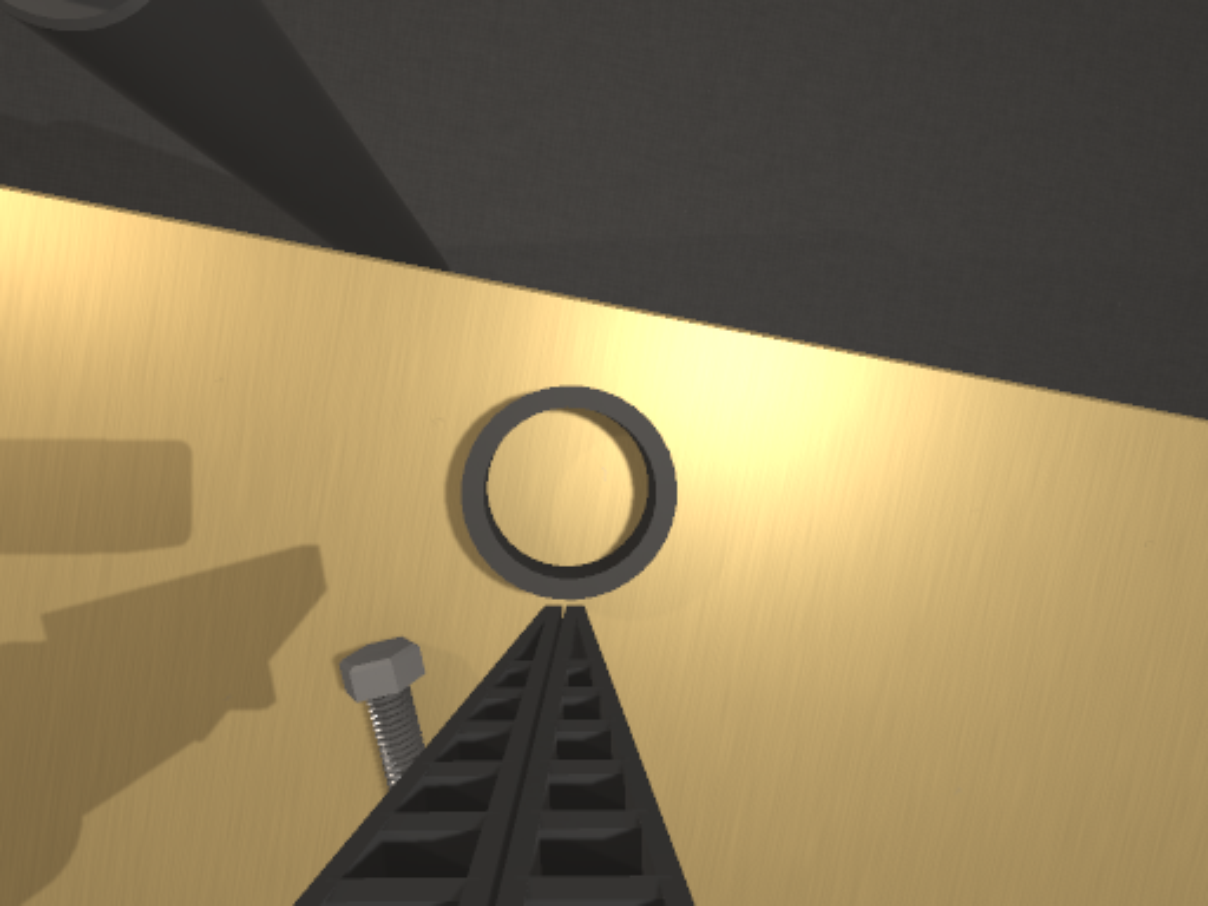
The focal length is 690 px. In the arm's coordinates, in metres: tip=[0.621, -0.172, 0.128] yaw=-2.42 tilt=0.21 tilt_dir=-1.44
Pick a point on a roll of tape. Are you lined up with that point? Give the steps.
Roll of tape: pixel (591, 572)
Where the gripper would land: (549, 483)
Offset right in the picture: about 0.017 m
Offset up in the picture: about -0.039 m
Picture right, in the arm's axes = (cos(yaw), sin(yaw)) = (cos(-2.42), sin(-2.42)) = (-0.751, -0.661)
Picture up, in the arm's axes = (-sin(yaw), cos(yaw)) = (0.661, -0.751)
Move = offset right * picture right + offset up * picture up = 0.017 * (-0.751, -0.661) + (-0.039) * (0.661, -0.751) = (-0.039, 0.018) m
Target = tip + move = (0.621, -0.172) + (-0.039, 0.018) = (0.582, -0.154) m
Length of the move = sqrt((-0.039)^2 + 0.018^2) = 0.043 m
Lined up (within 0.02 m)? 0.043 >= 0.02, so no
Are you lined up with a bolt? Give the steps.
Bolt: pixel (388, 697)
Where the gripper would land: (549, 483)
Offset right in the picture: about -0.074 m
Offset up in the picture: about -0.089 m
Picture right, in the arm's axes = (cos(yaw), sin(yaw)) = (cos(-2.42), sin(-2.42)) = (-0.751, -0.661)
Picture up, in the arm's axes = (-sin(yaw), cos(yaw)) = (0.661, -0.751)
Move = offset right * picture right + offset up * picture up = -0.074 * (-0.751, -0.661) + (-0.089) * (0.661, -0.751) = (-0.003, 0.116) m
Target = tip + move = (0.621, -0.172) + (-0.003, 0.116) = (0.618, -0.056) m
Length of the move = sqrt((-0.003)^2 + 0.116^2) = 0.116 m
Lined up (within 0.02 m)? 0.116 >= 0.02, so no
